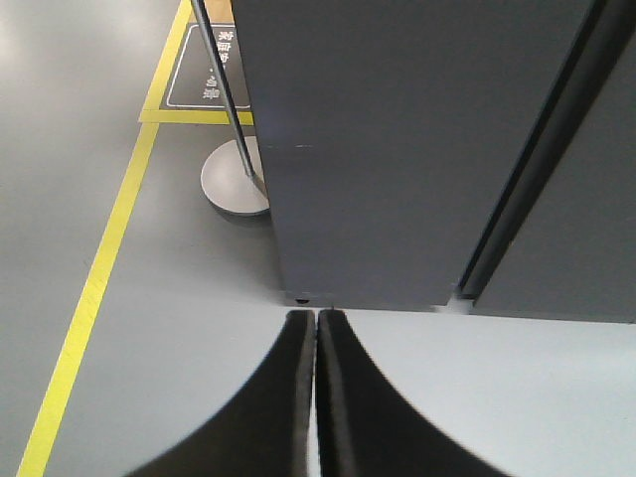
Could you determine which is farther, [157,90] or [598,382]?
[157,90]

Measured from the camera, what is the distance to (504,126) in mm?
653

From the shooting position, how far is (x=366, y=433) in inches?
2.71

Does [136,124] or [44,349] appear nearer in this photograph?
[44,349]

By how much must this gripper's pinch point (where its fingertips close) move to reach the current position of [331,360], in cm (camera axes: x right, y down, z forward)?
(0.3, -0.4, -2.8)

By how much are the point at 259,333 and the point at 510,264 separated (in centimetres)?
57.1

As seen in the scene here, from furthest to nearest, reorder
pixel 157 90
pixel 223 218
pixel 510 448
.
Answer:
pixel 157 90, pixel 223 218, pixel 510 448

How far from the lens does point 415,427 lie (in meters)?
0.071

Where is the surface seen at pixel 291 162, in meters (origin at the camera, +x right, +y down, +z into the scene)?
(-0.038, -0.088, 0.731)

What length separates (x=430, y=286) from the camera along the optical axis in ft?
3.412

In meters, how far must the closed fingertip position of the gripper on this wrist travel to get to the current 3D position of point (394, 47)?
0.502

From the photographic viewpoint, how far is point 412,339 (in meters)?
1.125

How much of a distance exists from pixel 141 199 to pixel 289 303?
0.536 meters

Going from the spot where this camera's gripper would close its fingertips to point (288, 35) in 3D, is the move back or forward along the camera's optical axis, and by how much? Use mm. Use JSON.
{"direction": "forward", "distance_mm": 434}

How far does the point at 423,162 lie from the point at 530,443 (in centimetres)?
66.3

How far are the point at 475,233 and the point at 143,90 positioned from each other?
1226mm

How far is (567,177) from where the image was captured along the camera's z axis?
724mm

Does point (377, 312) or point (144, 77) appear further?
point (144, 77)

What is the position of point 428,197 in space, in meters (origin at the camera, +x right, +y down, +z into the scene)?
(0.177, -0.039, 0.782)

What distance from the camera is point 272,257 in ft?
4.124

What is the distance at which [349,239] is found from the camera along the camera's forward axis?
901mm

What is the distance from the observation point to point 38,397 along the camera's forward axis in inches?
43.29

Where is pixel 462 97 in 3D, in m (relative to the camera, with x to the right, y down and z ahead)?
(0.180, -0.154, 0.615)

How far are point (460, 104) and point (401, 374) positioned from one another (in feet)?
2.190

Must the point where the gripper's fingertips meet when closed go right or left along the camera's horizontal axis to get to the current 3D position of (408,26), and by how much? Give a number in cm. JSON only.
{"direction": "right", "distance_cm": 9.9}

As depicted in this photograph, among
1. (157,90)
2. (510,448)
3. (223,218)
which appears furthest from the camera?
(157,90)

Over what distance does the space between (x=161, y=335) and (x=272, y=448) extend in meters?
1.179
